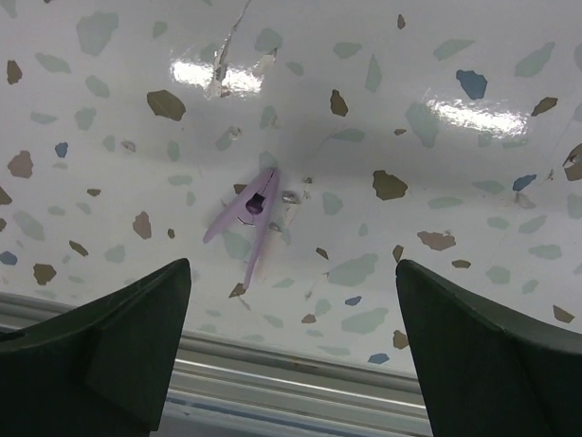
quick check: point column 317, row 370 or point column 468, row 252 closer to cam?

point column 468, row 252

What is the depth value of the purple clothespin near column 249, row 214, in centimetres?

20.2 centimeters

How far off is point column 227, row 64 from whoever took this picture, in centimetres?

16.7 centimeters

